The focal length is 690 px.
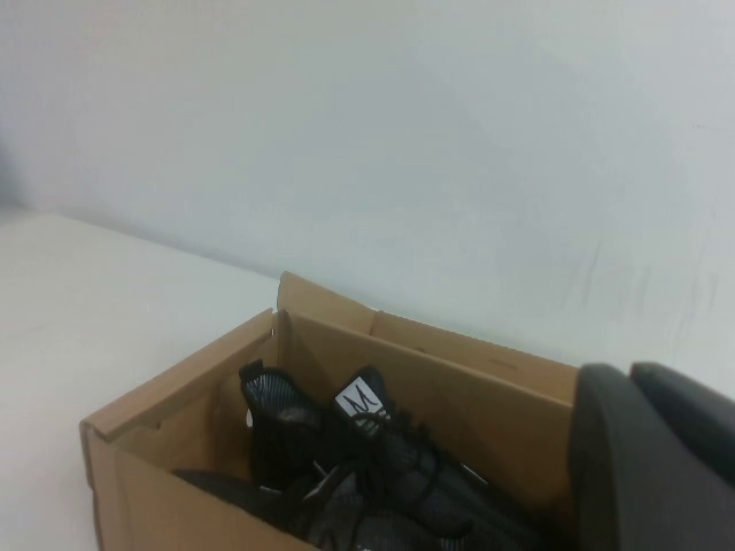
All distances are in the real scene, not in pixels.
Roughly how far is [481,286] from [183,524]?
49.5 cm

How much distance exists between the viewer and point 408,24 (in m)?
0.721

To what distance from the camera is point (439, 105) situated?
0.745m

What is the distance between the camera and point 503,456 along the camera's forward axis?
546 millimetres

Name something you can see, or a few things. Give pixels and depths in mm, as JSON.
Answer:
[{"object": "shoe box", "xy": [173, 414], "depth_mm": 514}, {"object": "pale wall", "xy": [402, 138], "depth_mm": 785}]

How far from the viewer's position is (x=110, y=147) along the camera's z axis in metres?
1.024

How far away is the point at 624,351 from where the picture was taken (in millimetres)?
770

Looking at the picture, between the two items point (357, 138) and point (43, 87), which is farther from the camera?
point (43, 87)

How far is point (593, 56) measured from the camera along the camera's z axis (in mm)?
652

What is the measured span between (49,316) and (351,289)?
376 millimetres

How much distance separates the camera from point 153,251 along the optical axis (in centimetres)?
104.5

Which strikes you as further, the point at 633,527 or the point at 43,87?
the point at 43,87

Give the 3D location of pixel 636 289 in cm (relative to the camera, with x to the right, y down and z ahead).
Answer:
(29.3, 0.7, 73.1)

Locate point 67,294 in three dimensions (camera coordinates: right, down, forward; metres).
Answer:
(-0.377, 0.014, 0.904)

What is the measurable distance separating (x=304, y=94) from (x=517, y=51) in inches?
10.23

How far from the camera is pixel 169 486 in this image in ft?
1.359

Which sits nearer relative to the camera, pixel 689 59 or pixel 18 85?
pixel 689 59

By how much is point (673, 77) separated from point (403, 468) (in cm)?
42.8
